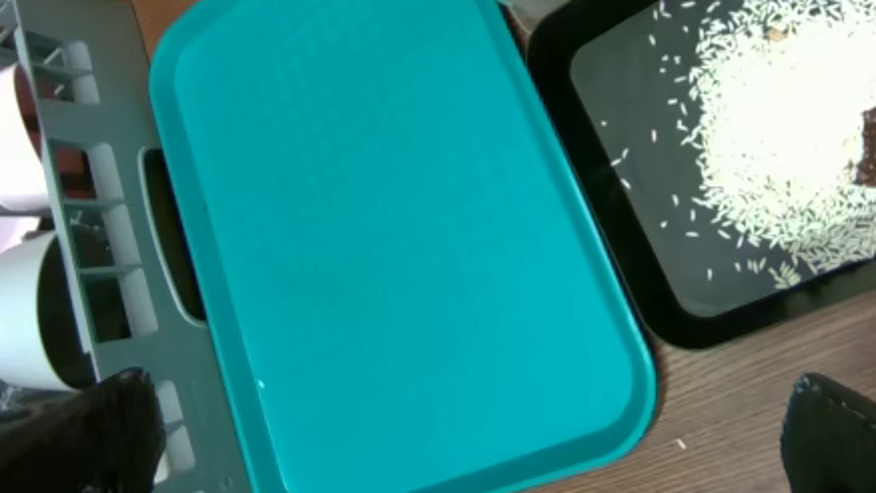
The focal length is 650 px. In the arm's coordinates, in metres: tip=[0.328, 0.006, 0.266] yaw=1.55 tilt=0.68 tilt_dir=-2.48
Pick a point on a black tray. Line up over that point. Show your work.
Black tray: at (696, 313)
Spot straight below the gripper: (711, 275)
Error right in the picture ≈ -0.008 m
Error up in the picture ≈ -0.019 m
Picture right, in the arm's axes = (cos(yaw), sin(yaw)) = (cos(1.55), sin(1.55)) = (0.021, 1.000)
Picture up, in the arm's axes = (-sin(yaw), cos(yaw)) = (-1.000, 0.021)
Move = error right · picture right + error up · picture up = -0.008 · (0.021, 1.000) + (-0.019) · (-1.000, 0.021) = (0.019, -0.008) m
New position = tip + move = (0.328, 0.006) + (0.019, -0.008) = (0.347, -0.002) m
Distance to move = √(0.019² + (-0.008)²) = 0.021 m
Lined up to begin with (within 0.02 m)? 0.021 ≥ 0.02, so no
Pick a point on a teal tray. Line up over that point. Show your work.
Teal tray: at (438, 363)
Spot straight below the gripper: (711, 275)
Error right in the picture ≈ -0.164 m
Error up in the picture ≈ -0.061 m
Picture right, in the arm's axes = (cos(yaw), sin(yaw)) = (cos(1.55), sin(1.55)) = (0.021, 1.000)
Picture up, in the arm's axes = (-sin(yaw), cos(yaw)) = (-1.000, 0.021)
Move = error right · picture right + error up · picture up = -0.164 · (0.021, 1.000) + (-0.061) · (-1.000, 0.021) = (0.058, -0.165) m
New position = tip + move = (0.328, 0.006) + (0.058, -0.165) = (0.386, -0.159) m
Distance to move = √(0.058² + (-0.165)²) = 0.175 m
Lined up to begin with (within 0.02 m)? 0.175 ≥ 0.02, so no
